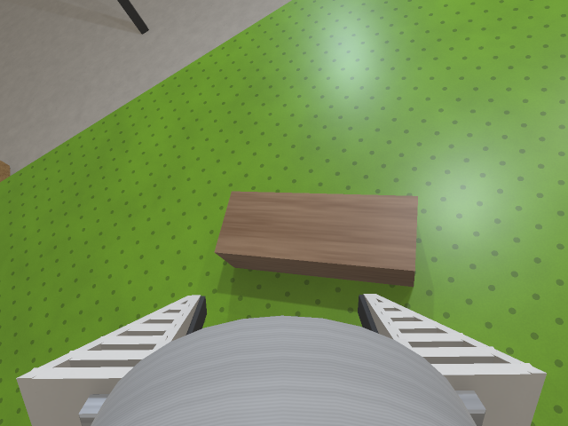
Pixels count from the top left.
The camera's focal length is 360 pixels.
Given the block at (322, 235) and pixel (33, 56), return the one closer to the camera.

block at (322, 235)

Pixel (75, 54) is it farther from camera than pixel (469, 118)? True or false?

True.

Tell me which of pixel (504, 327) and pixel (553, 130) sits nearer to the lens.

pixel (504, 327)

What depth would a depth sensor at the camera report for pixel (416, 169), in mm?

230

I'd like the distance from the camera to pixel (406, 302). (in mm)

196

